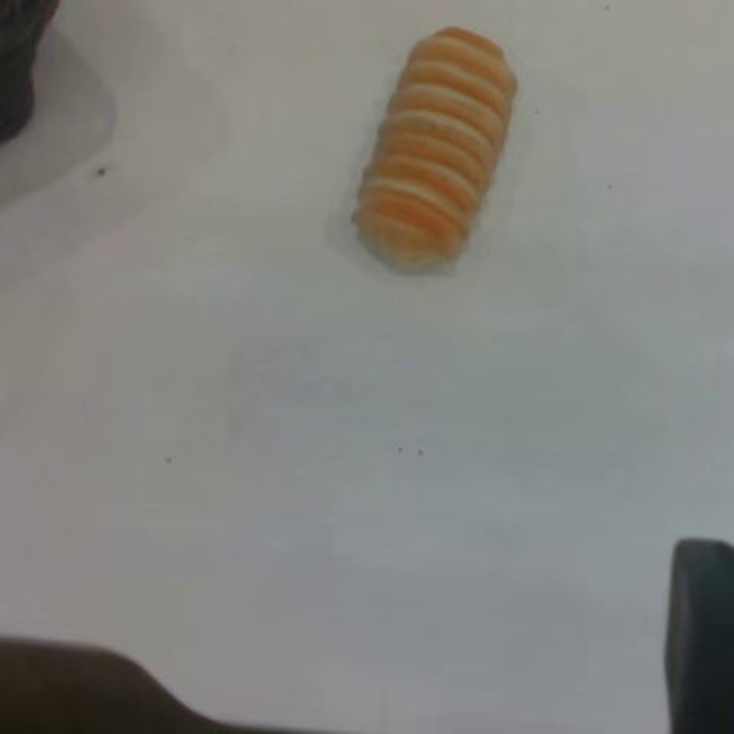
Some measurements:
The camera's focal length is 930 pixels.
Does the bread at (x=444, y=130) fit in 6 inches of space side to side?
yes
